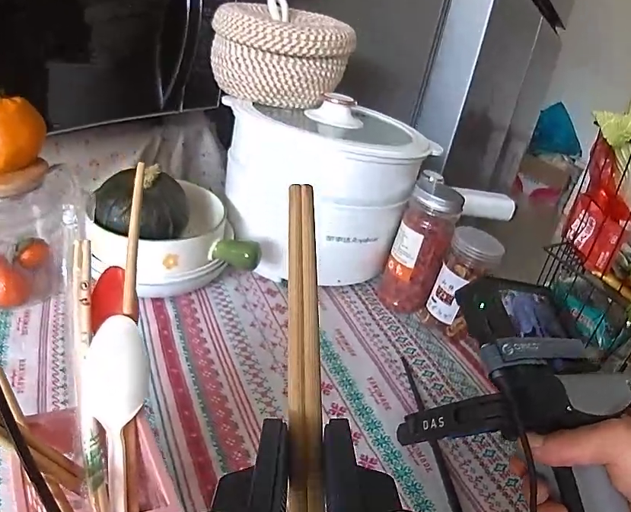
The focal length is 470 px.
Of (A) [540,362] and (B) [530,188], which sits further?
(B) [530,188]

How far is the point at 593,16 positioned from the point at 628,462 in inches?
113.26

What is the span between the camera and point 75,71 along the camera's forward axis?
19.79 inches

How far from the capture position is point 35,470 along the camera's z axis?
17.5 centimetres

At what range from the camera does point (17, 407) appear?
0.628 feet

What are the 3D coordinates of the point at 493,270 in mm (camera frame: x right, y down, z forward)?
(195, 12, 486)

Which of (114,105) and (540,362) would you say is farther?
(114,105)

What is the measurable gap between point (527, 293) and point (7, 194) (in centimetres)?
44.9

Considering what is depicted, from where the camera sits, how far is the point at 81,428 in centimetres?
21.2

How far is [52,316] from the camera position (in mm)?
405

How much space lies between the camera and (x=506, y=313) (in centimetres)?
28.3

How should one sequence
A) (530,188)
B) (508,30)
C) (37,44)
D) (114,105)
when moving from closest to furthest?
(37,44) < (114,105) < (508,30) < (530,188)

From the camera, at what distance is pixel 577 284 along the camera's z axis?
0.599 meters

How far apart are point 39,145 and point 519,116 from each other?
1114mm

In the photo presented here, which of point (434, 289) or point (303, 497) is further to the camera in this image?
point (434, 289)

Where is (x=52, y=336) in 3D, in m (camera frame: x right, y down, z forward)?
(-0.244, 0.069, 0.380)

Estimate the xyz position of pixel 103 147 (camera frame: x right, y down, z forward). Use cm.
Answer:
(-31.1, -16.8, 63.1)

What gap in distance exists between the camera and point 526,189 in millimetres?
2734

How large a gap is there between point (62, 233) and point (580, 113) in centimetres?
282.6

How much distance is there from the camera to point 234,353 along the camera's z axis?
428mm

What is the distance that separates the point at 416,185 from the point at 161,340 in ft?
1.023

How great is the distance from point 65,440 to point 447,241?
1.399 feet

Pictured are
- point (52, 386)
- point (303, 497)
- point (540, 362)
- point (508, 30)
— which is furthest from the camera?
point (508, 30)
